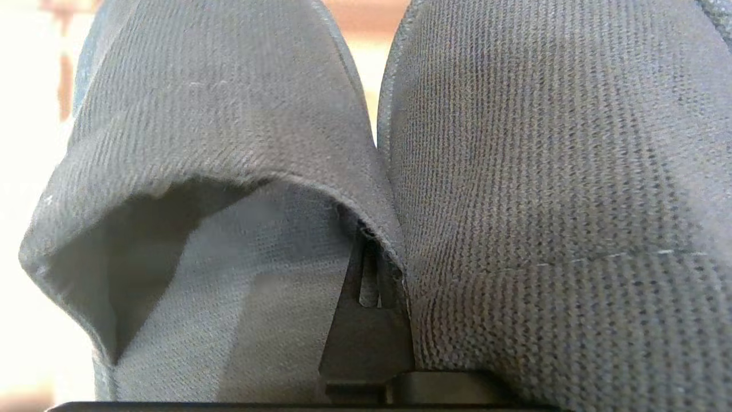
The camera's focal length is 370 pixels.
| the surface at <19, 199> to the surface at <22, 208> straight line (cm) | 1.1 |
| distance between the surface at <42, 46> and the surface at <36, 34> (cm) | 1.5 |
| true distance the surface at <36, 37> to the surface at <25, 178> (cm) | 17.0 |
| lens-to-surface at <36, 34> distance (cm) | 43.8 |
